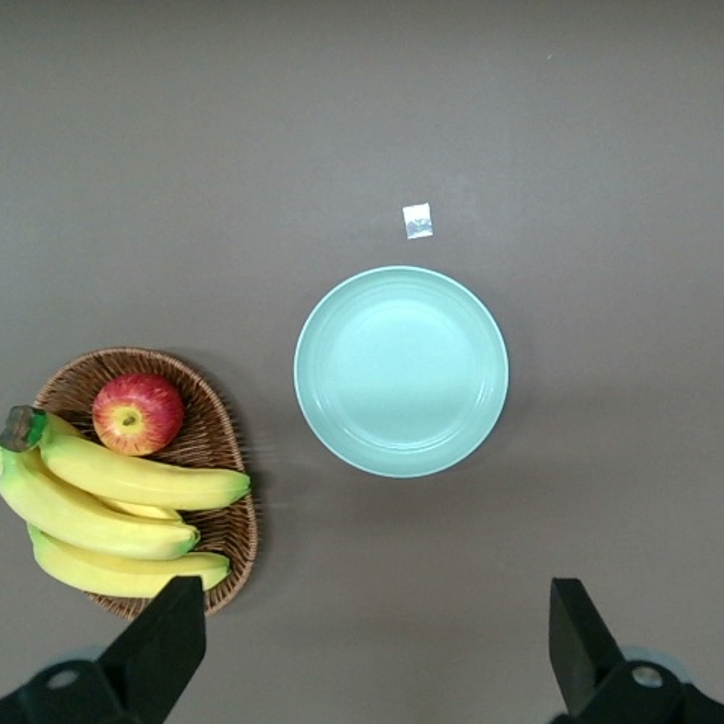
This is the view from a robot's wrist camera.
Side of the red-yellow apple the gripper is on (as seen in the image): right
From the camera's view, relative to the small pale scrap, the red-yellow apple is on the left.
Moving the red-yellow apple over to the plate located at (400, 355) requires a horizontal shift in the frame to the right.
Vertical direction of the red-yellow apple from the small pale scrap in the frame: down
